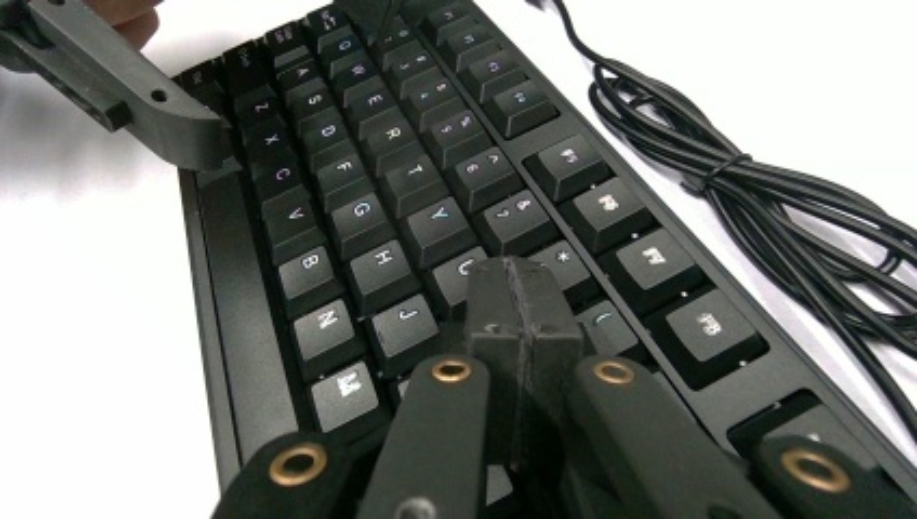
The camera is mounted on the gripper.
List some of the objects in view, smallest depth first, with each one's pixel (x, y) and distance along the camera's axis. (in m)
coiled black cable: [861, 303]; 0.110 m
black keyboard: [351, 210]; 0.137 m

